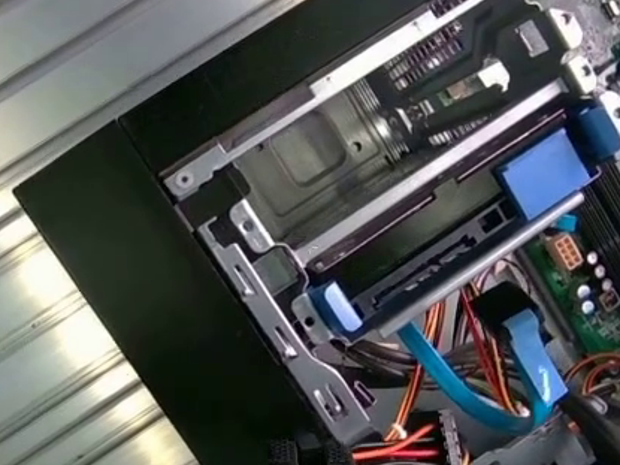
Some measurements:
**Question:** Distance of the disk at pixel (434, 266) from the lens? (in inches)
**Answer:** 7.9 inches

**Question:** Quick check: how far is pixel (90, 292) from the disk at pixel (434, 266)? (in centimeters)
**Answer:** 11.0 centimeters

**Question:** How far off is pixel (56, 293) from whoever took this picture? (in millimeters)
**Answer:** 323 millimeters

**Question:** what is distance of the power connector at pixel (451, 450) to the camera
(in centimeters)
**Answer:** 18.3 centimeters

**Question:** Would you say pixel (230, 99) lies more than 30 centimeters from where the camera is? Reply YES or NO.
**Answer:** NO

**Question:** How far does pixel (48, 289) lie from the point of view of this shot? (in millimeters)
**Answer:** 323 millimeters

